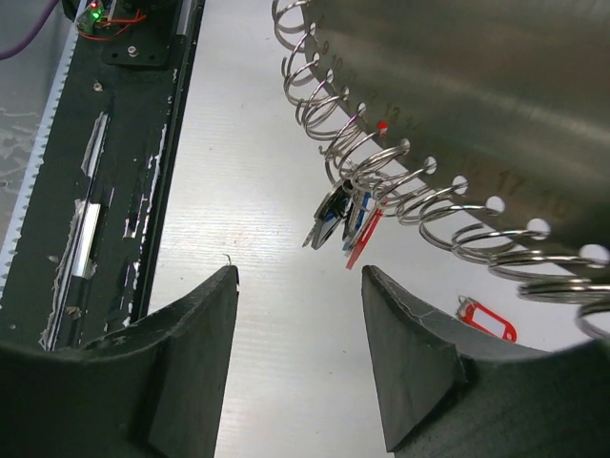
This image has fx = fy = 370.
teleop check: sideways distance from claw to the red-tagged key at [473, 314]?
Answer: right: 14.9 cm
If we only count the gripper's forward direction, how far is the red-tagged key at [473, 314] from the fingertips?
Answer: 6.4 cm
